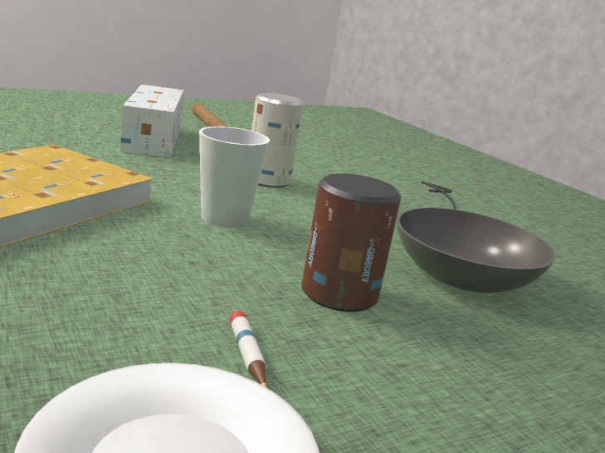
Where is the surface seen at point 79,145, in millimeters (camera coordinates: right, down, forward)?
(-333, -122, 928)

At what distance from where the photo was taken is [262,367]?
0.439m

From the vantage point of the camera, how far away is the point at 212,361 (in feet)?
1.498

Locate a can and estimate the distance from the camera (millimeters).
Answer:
(281, 133), 847 millimeters

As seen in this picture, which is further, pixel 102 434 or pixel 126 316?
pixel 126 316

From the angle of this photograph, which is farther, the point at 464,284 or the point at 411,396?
the point at 464,284

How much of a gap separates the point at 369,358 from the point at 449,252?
10.51 inches

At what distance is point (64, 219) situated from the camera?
0.636 metres

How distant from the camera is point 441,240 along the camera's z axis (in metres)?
0.731

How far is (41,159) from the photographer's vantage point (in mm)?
743

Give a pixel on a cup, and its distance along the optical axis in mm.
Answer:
(230, 173), 678 mm

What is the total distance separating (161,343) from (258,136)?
0.326 m

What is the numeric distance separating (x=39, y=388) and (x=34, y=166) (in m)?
0.387

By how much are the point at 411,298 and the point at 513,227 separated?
0.608 ft

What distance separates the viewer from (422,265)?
635mm

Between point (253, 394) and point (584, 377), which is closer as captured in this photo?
point (253, 394)

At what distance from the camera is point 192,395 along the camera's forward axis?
0.400m

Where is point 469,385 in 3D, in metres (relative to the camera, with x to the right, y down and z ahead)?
(0.128, 0.122, 0.480)

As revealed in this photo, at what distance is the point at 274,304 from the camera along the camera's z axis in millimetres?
554

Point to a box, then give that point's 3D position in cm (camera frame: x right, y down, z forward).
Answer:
(151, 121), at (-22.1, -15.5, 91.4)
